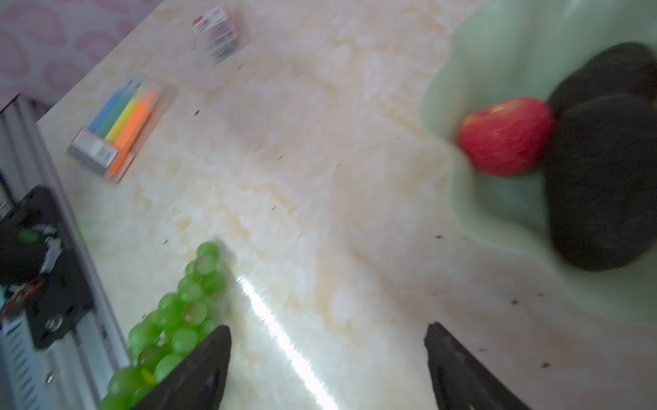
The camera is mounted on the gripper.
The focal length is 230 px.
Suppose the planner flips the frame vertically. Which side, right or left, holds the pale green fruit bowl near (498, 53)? right
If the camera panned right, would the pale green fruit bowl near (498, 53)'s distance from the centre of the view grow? no
